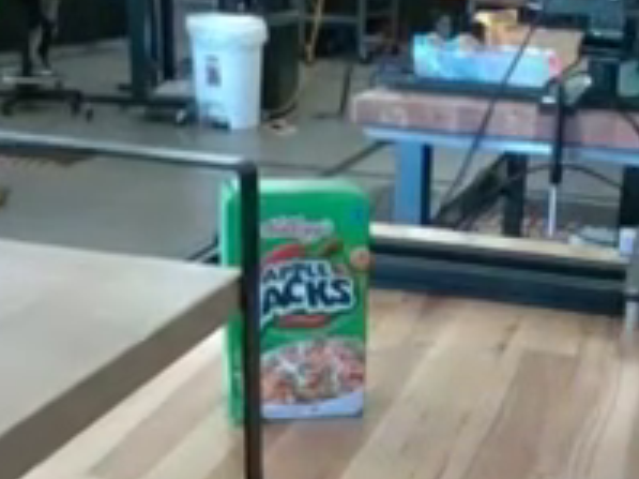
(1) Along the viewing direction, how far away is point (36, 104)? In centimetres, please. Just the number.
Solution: 536.3
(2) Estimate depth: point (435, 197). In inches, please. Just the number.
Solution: 83.9
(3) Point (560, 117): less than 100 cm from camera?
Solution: no
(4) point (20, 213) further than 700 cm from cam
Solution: no
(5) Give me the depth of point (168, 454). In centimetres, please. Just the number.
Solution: 52.9
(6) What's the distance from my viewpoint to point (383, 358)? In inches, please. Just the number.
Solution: 25.9
